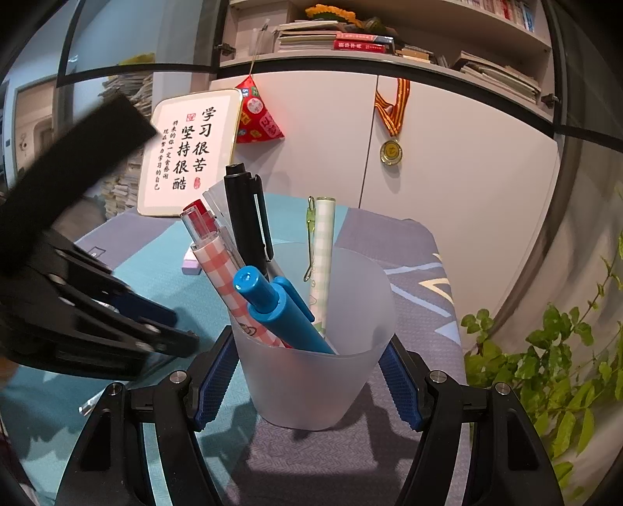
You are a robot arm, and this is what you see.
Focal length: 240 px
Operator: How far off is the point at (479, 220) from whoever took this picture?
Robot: Roughly 50.2 cm.
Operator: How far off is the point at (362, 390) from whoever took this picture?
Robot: Roughly 15.3 cm.
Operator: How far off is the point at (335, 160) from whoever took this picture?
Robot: Roughly 57.3 cm.
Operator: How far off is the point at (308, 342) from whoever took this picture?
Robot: Roughly 8.7 cm.
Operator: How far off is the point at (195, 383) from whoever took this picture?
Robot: Roughly 6.9 cm.
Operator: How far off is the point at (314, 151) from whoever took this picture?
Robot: Roughly 58.0 cm.
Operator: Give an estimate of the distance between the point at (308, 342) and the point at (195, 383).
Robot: 4.4 cm
